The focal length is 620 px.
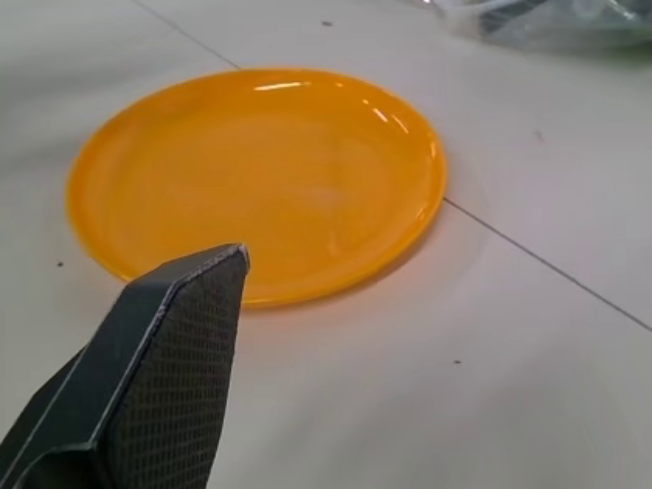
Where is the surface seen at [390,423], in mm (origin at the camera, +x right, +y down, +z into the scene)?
(26, 70, 240)

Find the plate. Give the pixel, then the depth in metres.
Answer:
(255, 179), 0.350 metres

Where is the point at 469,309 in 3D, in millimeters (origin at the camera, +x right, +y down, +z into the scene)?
(68, 31, 285)

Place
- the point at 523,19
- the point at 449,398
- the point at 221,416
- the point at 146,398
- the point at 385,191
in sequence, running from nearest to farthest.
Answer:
1. the point at 146,398
2. the point at 221,416
3. the point at 449,398
4. the point at 385,191
5. the point at 523,19

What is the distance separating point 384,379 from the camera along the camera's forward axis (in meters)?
0.255

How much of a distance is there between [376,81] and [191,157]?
0.161m

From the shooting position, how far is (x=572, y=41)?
44.2cm

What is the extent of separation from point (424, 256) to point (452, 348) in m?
0.059

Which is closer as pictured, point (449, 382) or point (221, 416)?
point (221, 416)

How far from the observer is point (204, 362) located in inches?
3.27

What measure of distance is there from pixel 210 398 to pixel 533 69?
1.491ft

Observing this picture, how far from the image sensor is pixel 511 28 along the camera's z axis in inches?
17.51

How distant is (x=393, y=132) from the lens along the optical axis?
0.367m

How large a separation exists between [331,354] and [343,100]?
187 millimetres

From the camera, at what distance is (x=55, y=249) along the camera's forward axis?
31.1 cm

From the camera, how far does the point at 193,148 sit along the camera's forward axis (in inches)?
14.58

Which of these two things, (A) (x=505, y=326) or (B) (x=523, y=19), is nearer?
(A) (x=505, y=326)

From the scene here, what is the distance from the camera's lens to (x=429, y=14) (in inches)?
21.02
